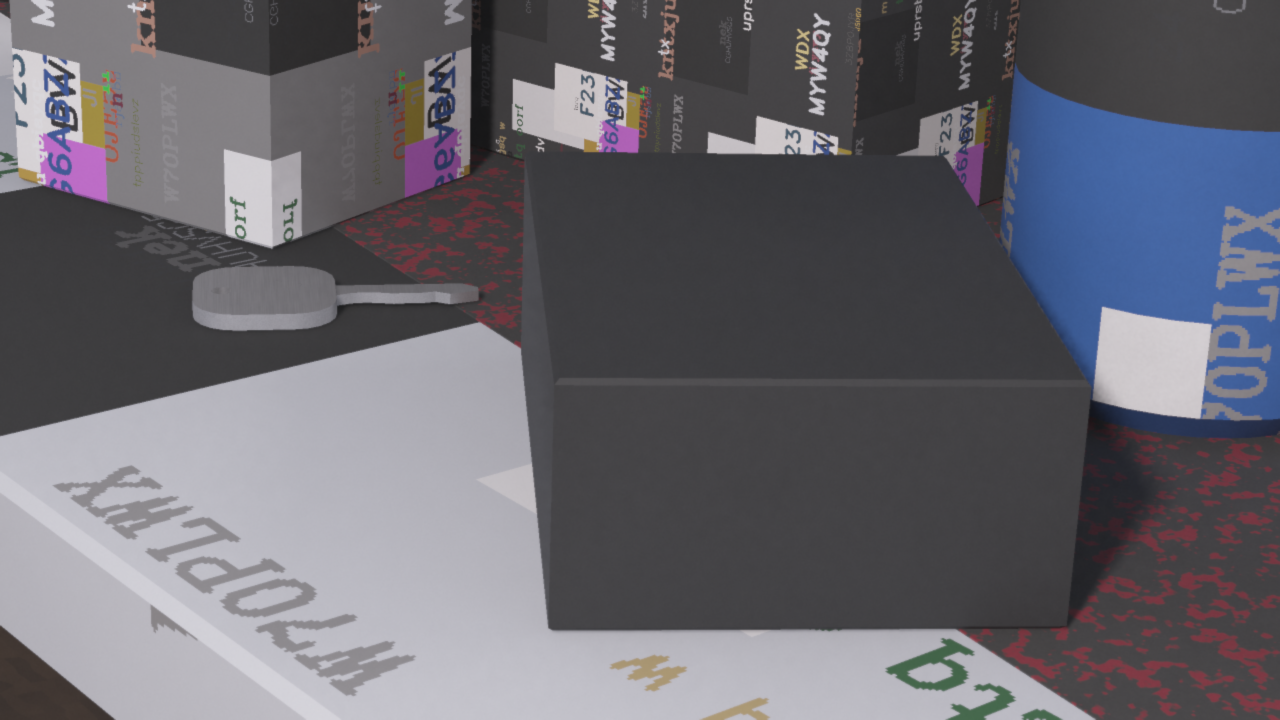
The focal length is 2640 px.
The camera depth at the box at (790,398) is thirty-eight centimetres.
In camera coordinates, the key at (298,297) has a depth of fifty-one centimetres.
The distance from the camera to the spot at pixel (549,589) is thirty-nine centimetres.
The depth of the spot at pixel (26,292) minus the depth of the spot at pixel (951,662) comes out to thirteen centimetres.
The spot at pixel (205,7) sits fifty-four centimetres from the camera.
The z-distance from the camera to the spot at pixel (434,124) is fifty-eight centimetres.
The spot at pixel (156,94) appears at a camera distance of fifty-five centimetres.
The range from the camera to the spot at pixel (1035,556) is thirty-nine centimetres.
